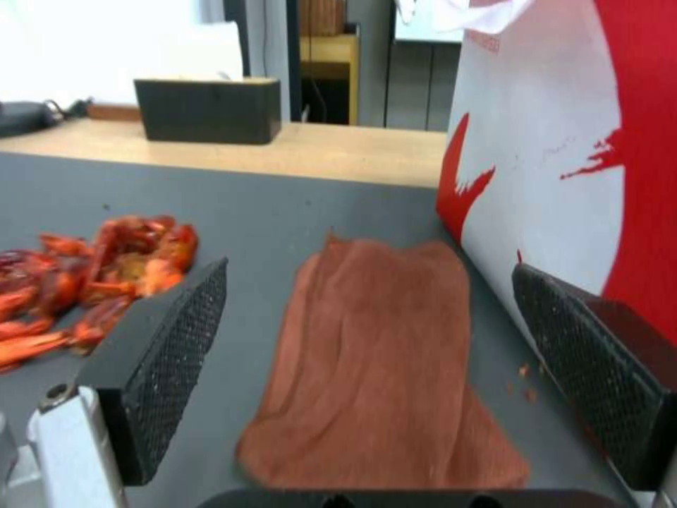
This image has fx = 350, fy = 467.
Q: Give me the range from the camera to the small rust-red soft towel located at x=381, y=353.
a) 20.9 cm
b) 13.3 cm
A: a
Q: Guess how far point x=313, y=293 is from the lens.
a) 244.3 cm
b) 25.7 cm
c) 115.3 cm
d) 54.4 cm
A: b
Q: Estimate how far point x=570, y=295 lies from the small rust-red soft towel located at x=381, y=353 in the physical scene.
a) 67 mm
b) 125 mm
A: b
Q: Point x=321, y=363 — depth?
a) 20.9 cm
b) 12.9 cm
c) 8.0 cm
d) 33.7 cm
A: a
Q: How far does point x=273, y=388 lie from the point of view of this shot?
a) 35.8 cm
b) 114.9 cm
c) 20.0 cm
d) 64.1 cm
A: c
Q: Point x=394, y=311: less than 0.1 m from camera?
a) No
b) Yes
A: a
